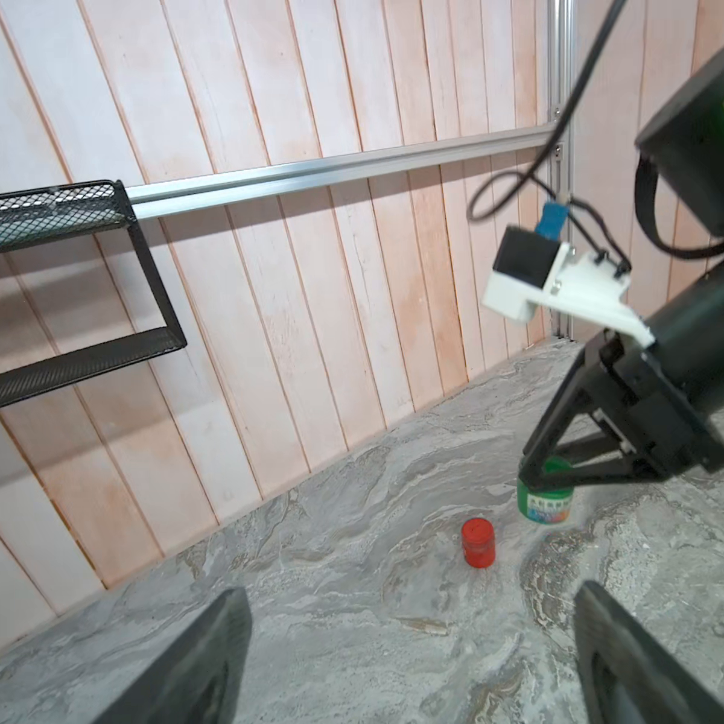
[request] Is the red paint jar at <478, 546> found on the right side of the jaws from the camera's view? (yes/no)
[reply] Yes.
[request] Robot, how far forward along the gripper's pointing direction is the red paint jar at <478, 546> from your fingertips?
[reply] 216 millimetres ahead.
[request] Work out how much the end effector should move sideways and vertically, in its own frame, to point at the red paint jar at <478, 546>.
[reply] Go 66 millimetres right and 233 millimetres down.
